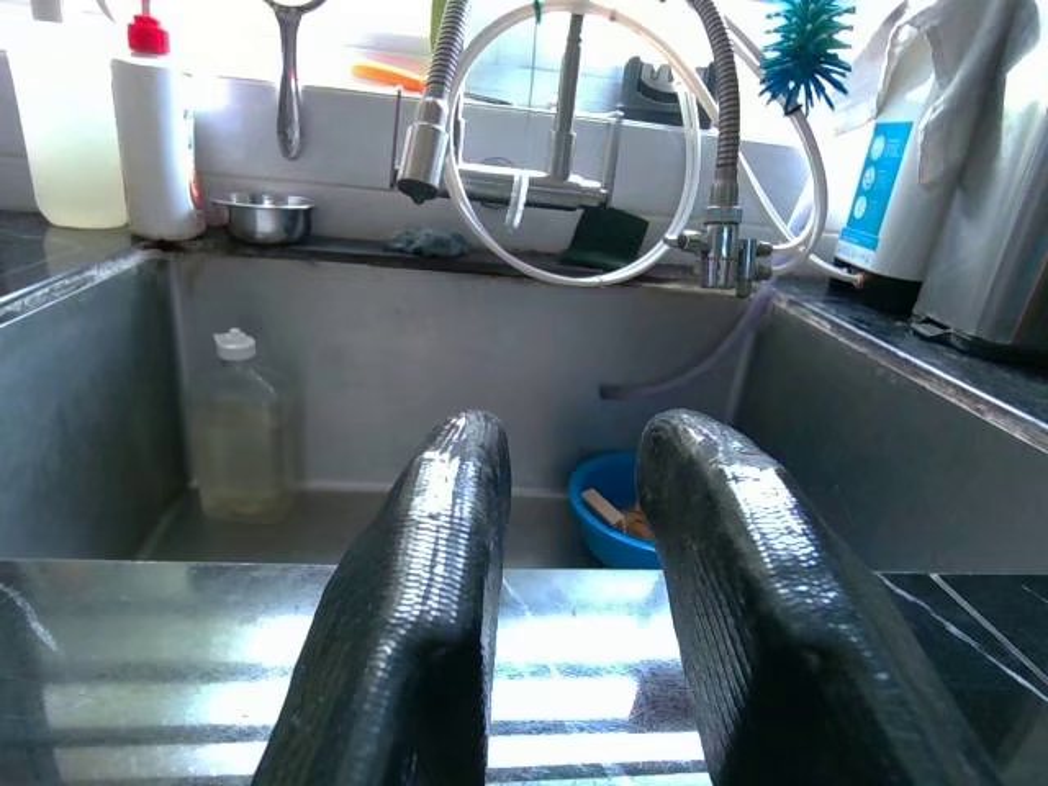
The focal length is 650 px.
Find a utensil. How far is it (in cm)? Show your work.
Pixel: (264, 220)
Opposite edges: (230, 217), (310, 221)
Span in the image = sqrt((310 - 230)^2 + (221 - 217)^2) = 80 px
True span ≈ 6.3 cm
Distance from the camera = focal length * true span / span in the image = 650 * 6.3 / 80 = 51.2 cm
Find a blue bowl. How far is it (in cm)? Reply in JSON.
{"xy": [609, 474], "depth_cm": 62.9}
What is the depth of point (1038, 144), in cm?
41.2
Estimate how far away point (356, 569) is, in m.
0.06
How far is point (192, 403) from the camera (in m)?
0.56
